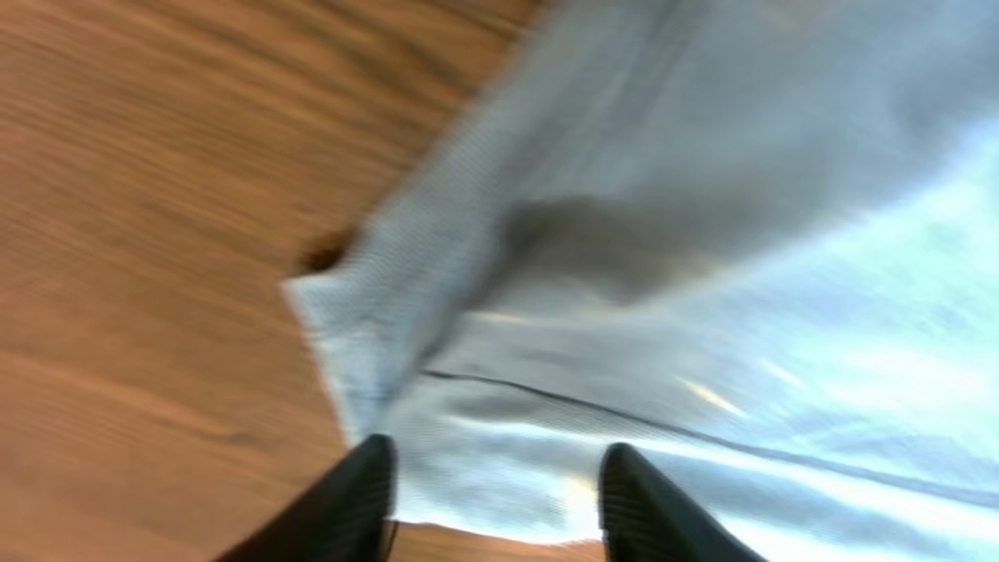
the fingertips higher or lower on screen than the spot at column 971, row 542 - Higher
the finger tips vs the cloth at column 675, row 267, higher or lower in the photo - Lower
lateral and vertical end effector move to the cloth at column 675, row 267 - Right by 40 millimeters, up by 24 millimeters
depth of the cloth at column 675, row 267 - 116 millimeters
